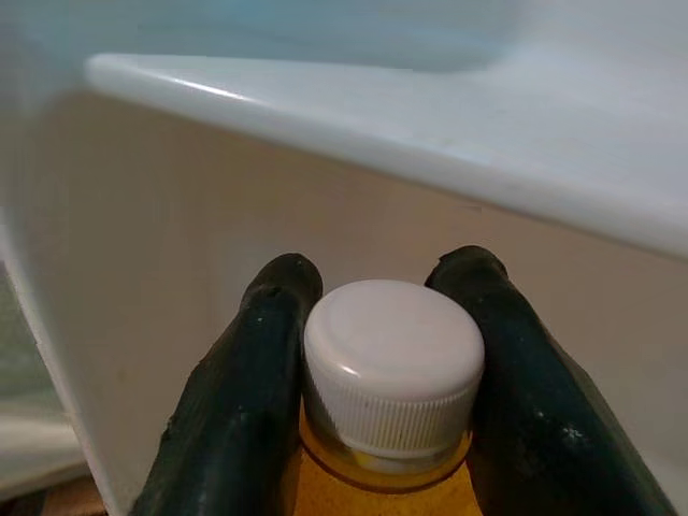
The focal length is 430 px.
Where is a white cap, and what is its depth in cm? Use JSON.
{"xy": [395, 352], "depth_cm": 6.2}
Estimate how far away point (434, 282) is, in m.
0.090
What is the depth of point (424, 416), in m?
0.058
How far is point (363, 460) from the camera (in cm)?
6.2
